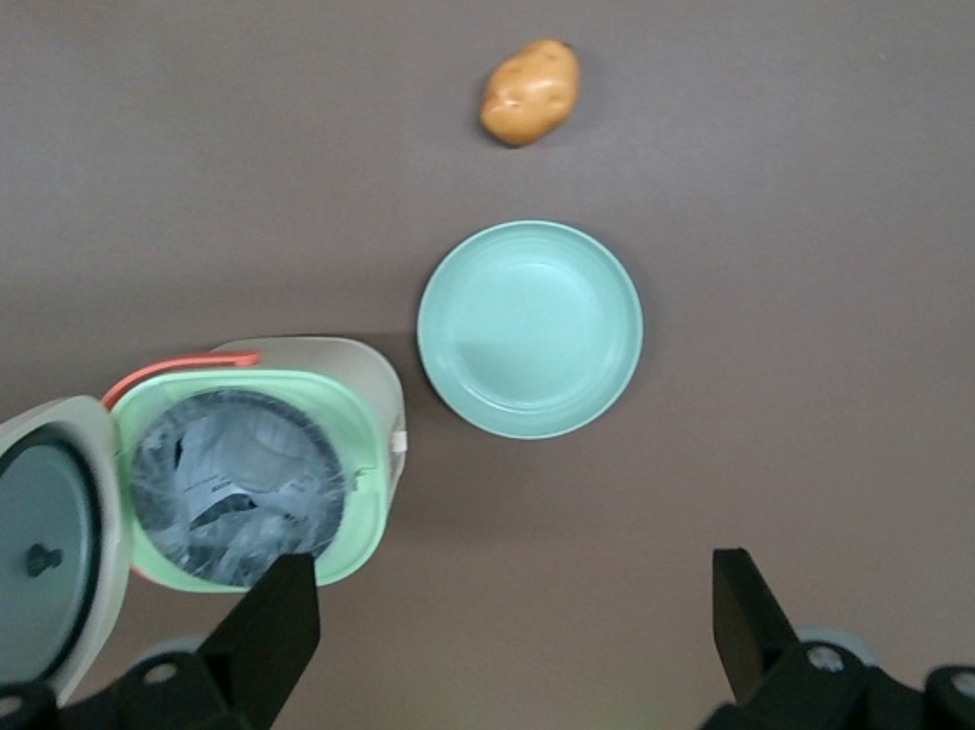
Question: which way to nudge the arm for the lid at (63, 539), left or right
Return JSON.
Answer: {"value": "left"}

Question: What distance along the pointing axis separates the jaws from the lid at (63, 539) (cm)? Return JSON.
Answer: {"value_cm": 23.1}

